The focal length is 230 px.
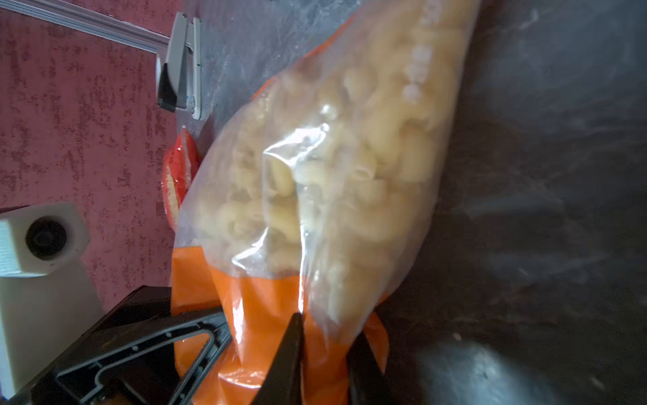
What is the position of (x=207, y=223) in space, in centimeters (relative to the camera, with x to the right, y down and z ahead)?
(-5.7, 1.3, 11.7)

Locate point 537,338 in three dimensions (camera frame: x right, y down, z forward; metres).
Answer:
(0.075, 0.045, 0.078)

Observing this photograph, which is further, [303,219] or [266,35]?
[266,35]

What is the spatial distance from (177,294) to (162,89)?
0.359 m

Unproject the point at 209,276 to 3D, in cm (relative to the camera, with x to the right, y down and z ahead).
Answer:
(-6.0, 4.1, 12.5)

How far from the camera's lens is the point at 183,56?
0.379 m

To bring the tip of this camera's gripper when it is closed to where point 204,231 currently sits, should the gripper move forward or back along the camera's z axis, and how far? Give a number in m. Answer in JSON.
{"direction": "forward", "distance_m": 0.024}

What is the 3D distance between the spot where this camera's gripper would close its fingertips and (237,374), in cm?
4.2

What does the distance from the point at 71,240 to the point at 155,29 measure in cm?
68.9

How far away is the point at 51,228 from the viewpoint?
0.409 ft

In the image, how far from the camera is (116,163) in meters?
0.559

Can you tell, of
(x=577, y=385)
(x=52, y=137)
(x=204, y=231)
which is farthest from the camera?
(x=52, y=137)

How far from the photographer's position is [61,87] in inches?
19.98

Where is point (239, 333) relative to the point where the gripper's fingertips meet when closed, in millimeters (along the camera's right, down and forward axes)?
(-34, 5, 5)

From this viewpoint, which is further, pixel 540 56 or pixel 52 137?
pixel 52 137

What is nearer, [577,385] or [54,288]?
[577,385]

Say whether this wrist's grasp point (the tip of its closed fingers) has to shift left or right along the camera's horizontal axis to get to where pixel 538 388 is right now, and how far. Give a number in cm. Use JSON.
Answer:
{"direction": "right", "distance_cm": 7.7}

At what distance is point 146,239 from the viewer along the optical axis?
0.585 metres

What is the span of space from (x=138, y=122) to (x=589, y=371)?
79.7 cm

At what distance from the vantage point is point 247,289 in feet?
0.331

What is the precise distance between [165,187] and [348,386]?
0.464 meters

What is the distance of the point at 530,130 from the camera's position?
7.7 cm

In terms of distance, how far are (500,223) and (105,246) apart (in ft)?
2.404

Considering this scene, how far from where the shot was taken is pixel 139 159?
0.588 metres

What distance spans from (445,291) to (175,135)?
745 mm

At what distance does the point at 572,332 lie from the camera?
72 mm

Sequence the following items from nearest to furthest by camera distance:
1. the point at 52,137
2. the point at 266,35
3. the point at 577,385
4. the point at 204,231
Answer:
the point at 577,385, the point at 204,231, the point at 266,35, the point at 52,137
